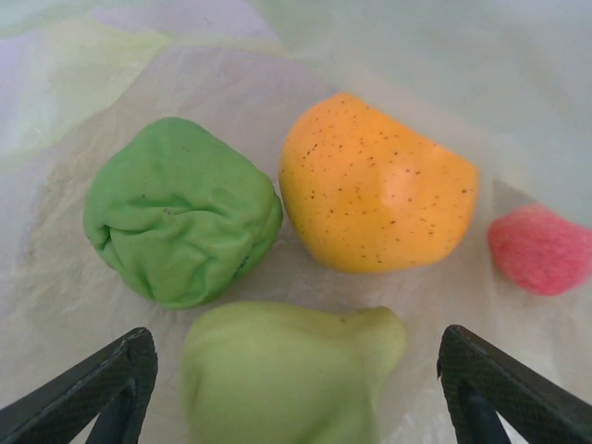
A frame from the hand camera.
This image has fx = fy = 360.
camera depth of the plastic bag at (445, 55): 237 mm.
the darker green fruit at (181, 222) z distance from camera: 121 mm.
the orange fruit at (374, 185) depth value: 116 mm.
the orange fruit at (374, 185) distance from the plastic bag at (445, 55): 172 mm.
